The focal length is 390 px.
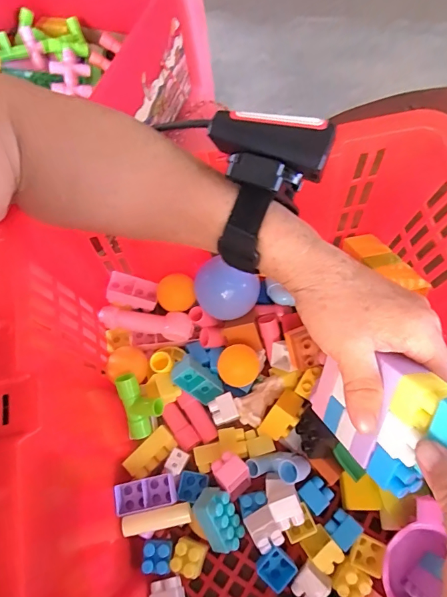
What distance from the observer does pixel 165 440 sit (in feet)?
1.143

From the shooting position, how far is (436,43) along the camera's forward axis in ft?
4.177

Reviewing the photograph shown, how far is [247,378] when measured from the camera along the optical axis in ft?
1.124

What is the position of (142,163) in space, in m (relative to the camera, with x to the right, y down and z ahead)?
(-0.048, -0.079, 0.236)

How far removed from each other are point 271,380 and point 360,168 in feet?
0.650

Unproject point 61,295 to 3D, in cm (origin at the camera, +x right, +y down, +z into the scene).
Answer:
(-13.2, -0.2, 32.3)

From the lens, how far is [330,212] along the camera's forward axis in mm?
367

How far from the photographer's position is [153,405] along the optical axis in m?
0.336

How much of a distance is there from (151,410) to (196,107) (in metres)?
0.563

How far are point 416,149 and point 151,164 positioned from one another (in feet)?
0.698

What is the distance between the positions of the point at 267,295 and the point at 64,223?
0.637 ft

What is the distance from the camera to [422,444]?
0.640 ft

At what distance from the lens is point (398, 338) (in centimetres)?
22.0

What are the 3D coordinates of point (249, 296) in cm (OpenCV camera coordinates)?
(2.3, -0.1, 35.2)

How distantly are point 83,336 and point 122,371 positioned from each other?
46 millimetres

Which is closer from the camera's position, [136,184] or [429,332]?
[429,332]

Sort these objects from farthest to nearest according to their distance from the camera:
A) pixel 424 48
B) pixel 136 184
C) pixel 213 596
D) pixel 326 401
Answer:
pixel 424 48, pixel 213 596, pixel 326 401, pixel 136 184

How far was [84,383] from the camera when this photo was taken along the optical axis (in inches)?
12.79

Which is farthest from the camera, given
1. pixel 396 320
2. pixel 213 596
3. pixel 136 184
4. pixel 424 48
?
pixel 424 48

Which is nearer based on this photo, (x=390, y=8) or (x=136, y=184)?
(x=136, y=184)

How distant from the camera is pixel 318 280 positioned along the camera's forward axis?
0.741 ft

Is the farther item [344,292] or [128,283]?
[128,283]
